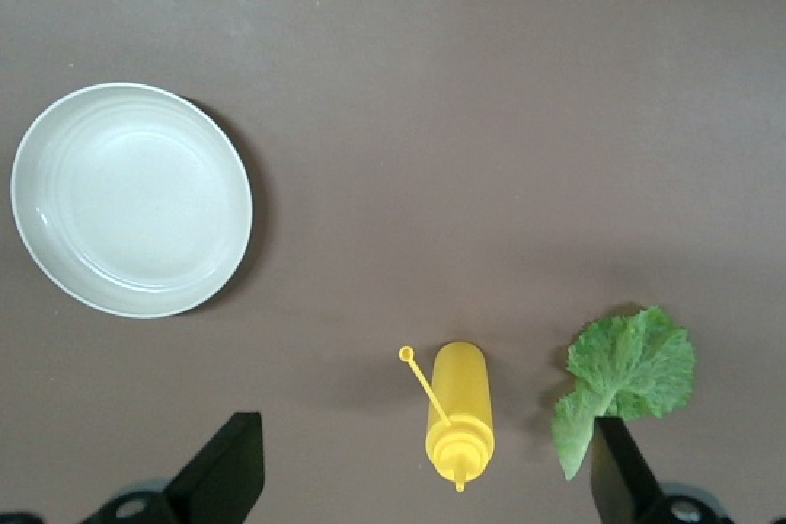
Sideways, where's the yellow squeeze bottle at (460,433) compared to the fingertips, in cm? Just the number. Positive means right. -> 0.7
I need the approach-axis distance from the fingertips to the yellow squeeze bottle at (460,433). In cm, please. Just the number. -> 20.2
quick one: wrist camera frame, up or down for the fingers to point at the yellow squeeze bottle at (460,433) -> down
